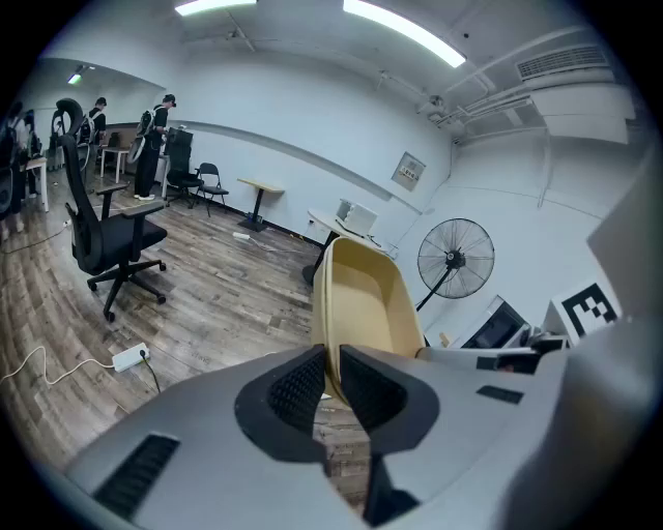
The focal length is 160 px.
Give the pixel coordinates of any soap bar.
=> Not in the image.
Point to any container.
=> (362,304)
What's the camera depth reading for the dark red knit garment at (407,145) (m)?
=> No dark red knit garment in this image.
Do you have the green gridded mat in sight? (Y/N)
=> N.
